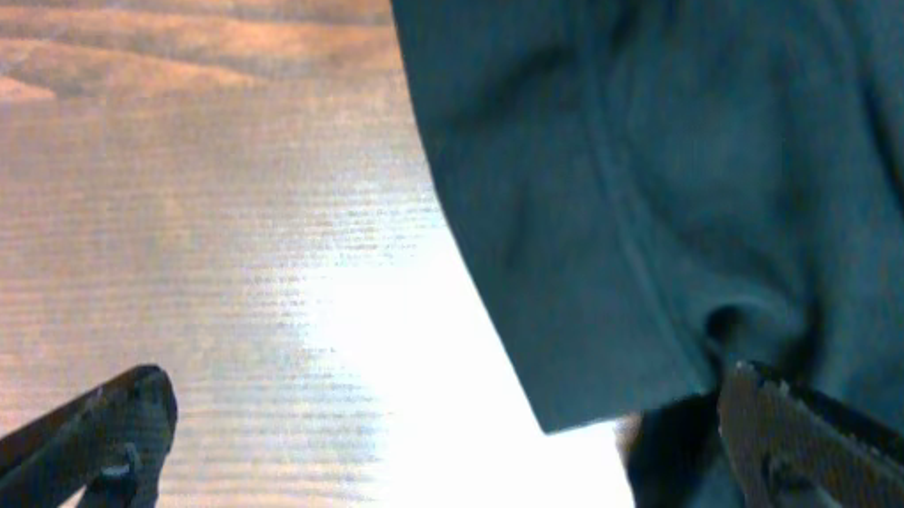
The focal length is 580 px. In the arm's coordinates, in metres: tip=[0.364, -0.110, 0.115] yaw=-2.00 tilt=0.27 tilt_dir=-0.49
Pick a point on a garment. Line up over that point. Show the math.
Garment: pixel (706, 41)
Where the gripper would land: (442, 219)
Offset right in the image ≈ 0.092 m
Offset up in the image ≈ 0.065 m
Image right, in the arm's axes = (cos(yaw), sin(yaw)) = (cos(-2.00), sin(-2.00)) = (-0.416, -0.909)
Image up, in the arm's axes = (-sin(yaw), cos(yaw)) = (0.909, -0.416)
Move = offset right * image right + offset up * image up = 0.092 * (-0.416, -0.909) + 0.065 * (0.909, -0.416) = (0.021, -0.111) m
New position = tip + move = (0.364, -0.110) + (0.021, -0.111) = (0.385, -0.221) m
Length of the move = sqrt(0.021^2 + (-0.111)^2) = 0.113 m
Lined up before moving (within 0.02 m)? 0.113 >= 0.02, so no
